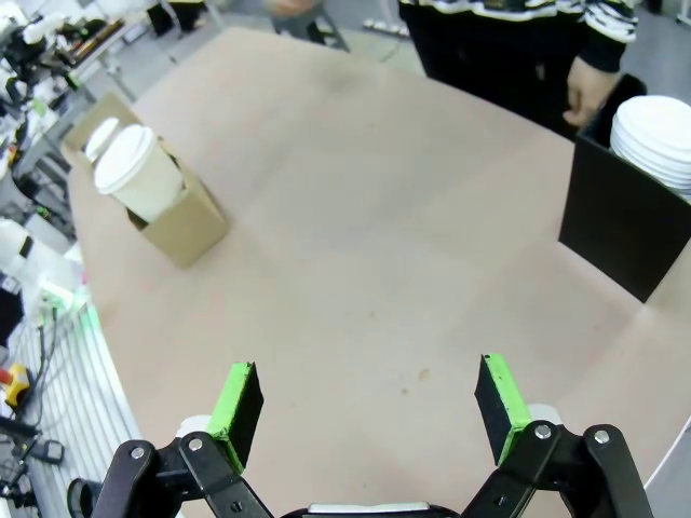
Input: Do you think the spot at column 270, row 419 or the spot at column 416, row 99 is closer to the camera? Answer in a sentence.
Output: Between the spot at column 416, row 99 and the spot at column 270, row 419, the nearer to the camera turns out to be the spot at column 270, row 419.
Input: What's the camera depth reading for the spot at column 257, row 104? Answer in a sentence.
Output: The image puts the spot at column 257, row 104 at a depth of 63.5 centimetres.
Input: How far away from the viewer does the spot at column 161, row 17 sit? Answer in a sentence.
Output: The spot at column 161, row 17 has a depth from the camera of 382.7 centimetres.
